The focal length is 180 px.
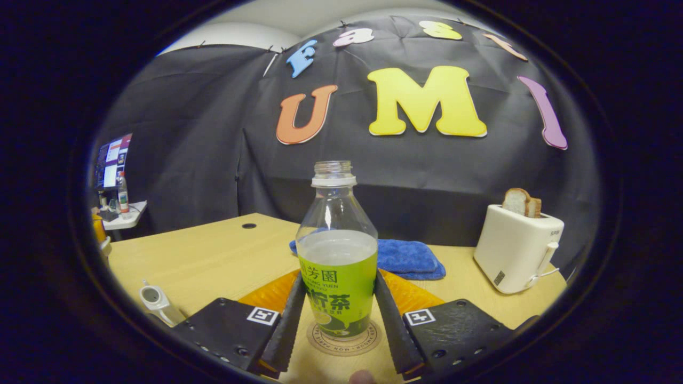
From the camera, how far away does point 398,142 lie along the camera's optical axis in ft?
1.520

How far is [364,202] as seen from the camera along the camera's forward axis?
1.730ft

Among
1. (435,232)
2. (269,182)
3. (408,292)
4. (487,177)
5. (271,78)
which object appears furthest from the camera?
(271,78)

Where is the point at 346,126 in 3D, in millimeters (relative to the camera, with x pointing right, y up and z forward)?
(9, 277, 552)

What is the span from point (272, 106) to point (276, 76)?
36.8cm

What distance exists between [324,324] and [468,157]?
49.9 cm

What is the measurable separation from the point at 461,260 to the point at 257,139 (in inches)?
43.04

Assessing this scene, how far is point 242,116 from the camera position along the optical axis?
905 mm

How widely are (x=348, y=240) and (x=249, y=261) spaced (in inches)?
14.42

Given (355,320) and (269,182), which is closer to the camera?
(355,320)

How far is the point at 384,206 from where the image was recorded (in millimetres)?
497

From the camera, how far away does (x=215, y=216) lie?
842 mm

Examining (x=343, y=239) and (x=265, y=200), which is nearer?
(x=343, y=239)

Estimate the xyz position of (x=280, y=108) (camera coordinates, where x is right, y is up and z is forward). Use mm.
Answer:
(-337, 535, 759)

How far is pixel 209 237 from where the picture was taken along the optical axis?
1.454 feet

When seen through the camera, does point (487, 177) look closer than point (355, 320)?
No

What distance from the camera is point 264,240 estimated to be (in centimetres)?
47.7

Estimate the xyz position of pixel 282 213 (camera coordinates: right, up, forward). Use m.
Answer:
(-0.277, -0.088, 0.741)

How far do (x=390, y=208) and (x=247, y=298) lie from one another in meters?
0.460

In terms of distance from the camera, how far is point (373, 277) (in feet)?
0.383

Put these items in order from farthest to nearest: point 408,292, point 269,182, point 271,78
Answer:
1. point 271,78
2. point 269,182
3. point 408,292

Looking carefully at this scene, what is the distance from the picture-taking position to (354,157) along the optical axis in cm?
53.6

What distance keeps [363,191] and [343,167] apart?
411 millimetres
